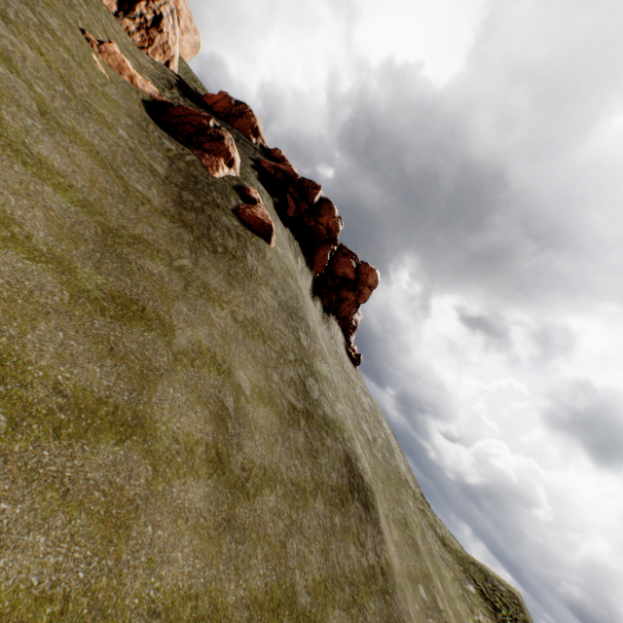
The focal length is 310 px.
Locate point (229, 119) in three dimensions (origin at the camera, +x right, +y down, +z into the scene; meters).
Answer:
(-8.28, -19.35, 31.36)

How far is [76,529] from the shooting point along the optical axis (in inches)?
203

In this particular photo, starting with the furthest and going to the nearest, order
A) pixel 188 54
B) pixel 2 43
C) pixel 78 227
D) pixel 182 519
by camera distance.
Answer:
1. pixel 188 54
2. pixel 2 43
3. pixel 78 227
4. pixel 182 519

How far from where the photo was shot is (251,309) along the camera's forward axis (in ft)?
50.2

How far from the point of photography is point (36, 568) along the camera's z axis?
446cm

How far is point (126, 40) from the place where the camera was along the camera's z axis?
2377 cm

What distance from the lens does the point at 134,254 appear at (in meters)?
9.99

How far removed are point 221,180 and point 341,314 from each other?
22790 mm

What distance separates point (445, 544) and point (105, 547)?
4498 cm

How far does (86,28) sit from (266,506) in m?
25.5

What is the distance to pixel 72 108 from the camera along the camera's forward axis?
37.7 ft

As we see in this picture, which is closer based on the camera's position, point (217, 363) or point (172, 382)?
point (172, 382)

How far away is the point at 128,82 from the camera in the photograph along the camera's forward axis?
61.4 feet

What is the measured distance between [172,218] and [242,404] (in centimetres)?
847

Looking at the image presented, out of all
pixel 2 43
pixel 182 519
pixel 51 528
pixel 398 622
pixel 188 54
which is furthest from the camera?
pixel 188 54

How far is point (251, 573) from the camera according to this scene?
8422mm

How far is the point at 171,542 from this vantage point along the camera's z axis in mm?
6645

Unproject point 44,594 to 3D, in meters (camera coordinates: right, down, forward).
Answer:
(-3.79, 4.01, 4.41)

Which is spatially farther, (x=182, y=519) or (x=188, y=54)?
(x=188, y=54)

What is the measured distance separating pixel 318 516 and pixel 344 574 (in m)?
2.16

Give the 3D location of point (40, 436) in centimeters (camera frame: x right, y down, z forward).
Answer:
(-458, 211, 526)

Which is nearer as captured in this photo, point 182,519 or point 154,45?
point 182,519

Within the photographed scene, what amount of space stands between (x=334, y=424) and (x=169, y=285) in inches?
448
